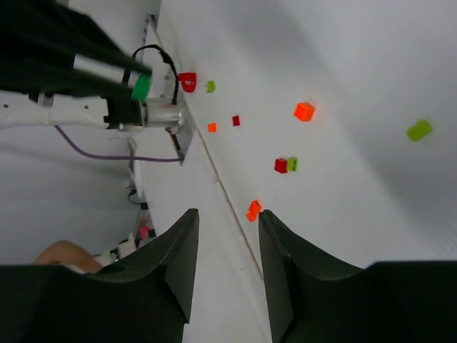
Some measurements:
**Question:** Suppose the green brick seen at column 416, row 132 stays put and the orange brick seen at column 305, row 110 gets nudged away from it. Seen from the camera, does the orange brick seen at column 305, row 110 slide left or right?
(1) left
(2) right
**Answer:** (1) left

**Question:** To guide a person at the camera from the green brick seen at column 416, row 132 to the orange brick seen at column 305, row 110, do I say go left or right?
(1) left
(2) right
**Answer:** (1) left

